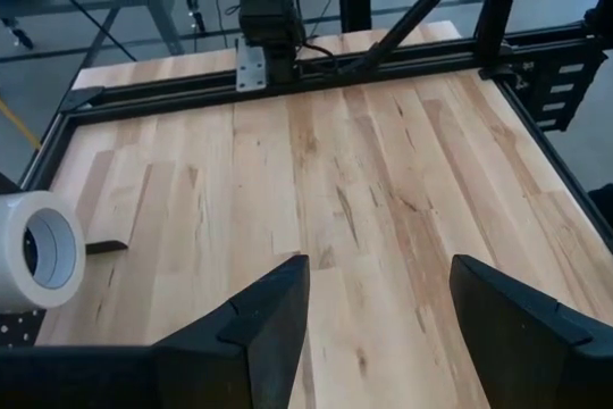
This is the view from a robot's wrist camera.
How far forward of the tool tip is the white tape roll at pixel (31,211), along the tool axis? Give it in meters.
0.223m

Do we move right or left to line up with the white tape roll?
left

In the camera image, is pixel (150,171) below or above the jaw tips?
above

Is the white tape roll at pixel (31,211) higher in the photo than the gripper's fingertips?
yes

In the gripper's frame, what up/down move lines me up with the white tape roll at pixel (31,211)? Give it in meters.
down by 0.065m

